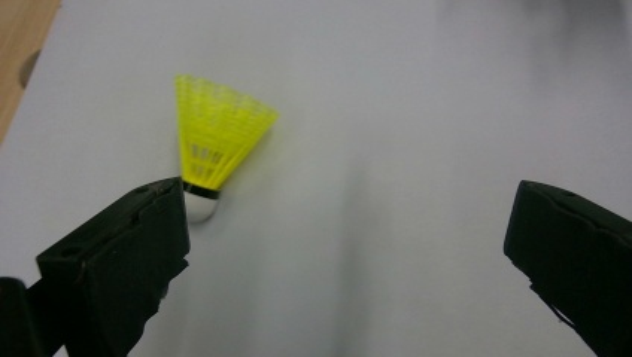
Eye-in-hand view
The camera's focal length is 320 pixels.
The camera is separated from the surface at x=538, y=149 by 0.20 metres.
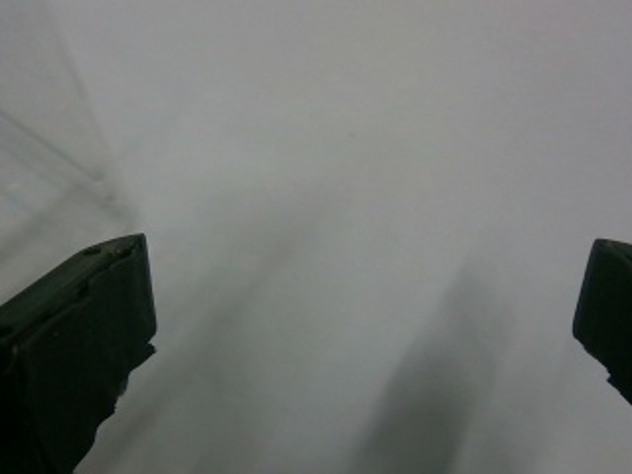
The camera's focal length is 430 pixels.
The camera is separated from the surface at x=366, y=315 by 0.12 metres.
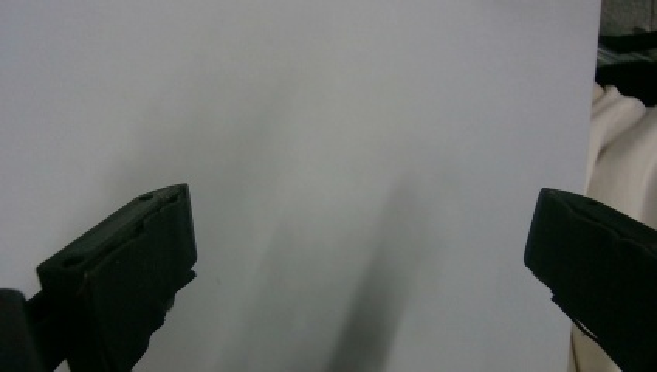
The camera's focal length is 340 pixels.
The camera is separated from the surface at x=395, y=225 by 0.15 metres.
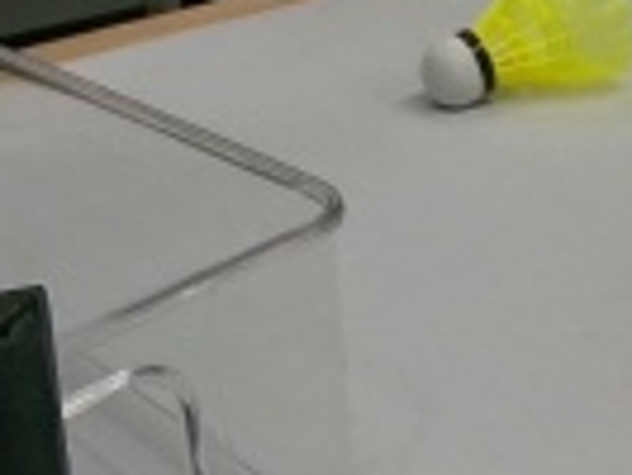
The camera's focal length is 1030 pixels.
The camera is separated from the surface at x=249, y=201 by 0.18 metres.
